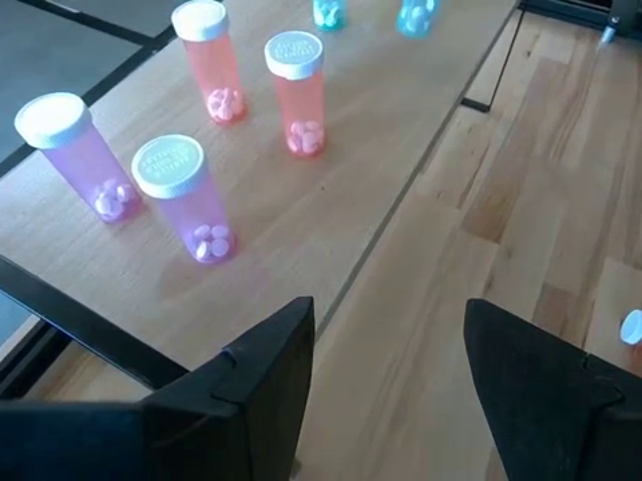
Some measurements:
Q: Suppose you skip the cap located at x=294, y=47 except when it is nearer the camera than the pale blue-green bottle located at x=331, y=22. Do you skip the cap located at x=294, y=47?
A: no
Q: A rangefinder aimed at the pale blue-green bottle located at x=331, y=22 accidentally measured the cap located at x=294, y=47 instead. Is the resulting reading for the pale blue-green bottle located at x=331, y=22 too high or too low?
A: too low
